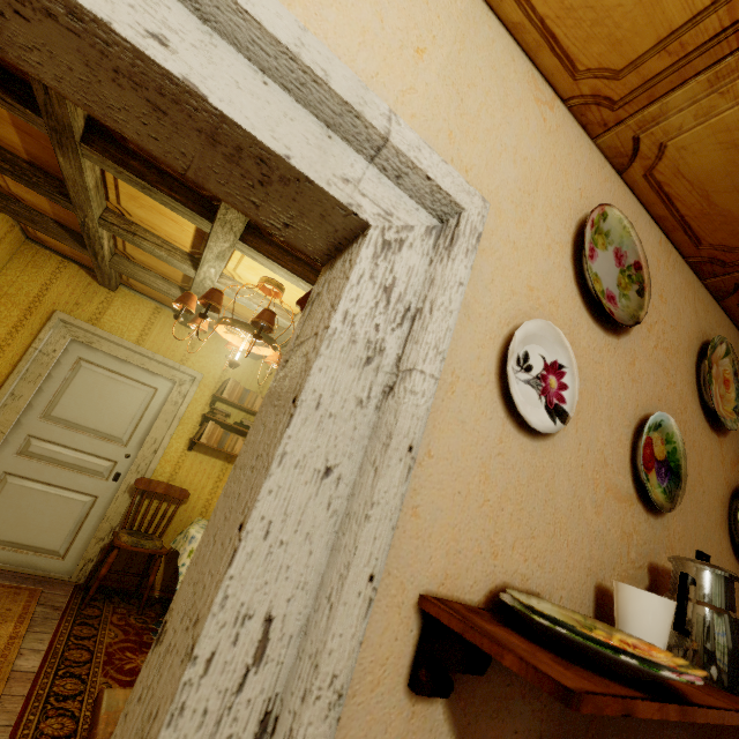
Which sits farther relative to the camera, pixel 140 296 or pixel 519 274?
pixel 140 296

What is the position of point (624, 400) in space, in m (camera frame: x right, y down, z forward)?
(0.76, 0.09, 1.11)

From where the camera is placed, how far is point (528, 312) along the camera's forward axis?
3.00ft

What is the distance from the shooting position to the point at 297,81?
61cm

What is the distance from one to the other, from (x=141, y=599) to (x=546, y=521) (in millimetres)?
4441

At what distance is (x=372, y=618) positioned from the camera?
0.61 metres

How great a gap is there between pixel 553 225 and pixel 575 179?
8.8 inches

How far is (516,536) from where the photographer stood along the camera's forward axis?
2.63 ft

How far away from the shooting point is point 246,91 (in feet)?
1.93

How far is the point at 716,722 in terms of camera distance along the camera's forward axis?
0.58 m

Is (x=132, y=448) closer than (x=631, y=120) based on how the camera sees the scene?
No

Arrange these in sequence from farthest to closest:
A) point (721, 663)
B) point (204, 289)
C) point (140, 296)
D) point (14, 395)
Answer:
1. point (140, 296)
2. point (14, 395)
3. point (204, 289)
4. point (721, 663)

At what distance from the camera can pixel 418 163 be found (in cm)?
69

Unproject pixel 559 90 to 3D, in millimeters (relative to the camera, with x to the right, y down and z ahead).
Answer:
(562, -825, 1093)

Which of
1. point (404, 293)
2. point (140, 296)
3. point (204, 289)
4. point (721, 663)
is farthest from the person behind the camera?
point (140, 296)

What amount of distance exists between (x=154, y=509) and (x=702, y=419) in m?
4.68

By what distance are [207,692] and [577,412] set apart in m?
0.96

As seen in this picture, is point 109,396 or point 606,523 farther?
point 109,396

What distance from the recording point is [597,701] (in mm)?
437

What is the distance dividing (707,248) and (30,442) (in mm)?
5252

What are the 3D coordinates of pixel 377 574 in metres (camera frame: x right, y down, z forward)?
(0.01, 0.31, 0.55)

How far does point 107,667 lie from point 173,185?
3.27 m

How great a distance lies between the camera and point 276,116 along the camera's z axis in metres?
0.61
